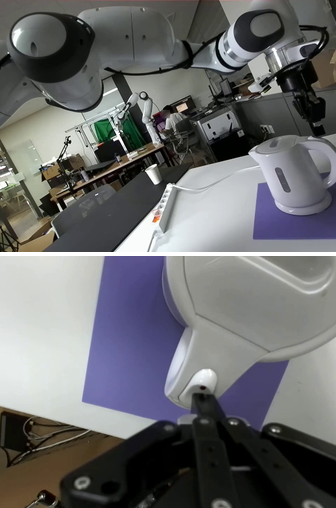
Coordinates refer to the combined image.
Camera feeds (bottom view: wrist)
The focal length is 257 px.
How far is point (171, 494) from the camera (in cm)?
8.4
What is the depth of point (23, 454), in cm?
124.3
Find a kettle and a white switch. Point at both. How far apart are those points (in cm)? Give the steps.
Kettle: at (266, 309), depth: about 15.0 cm
White switch: at (205, 378), depth: about 17.2 cm
Gap across the image: about 5.1 cm
Depth gap = 17.2 - 15.0 = 2.2 cm
Total distance = sqrt(gap across the image^2 + depth gap^2) = sqrt(5.1^2 + 2.2^2) = 5.6 cm
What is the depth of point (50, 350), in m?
0.347
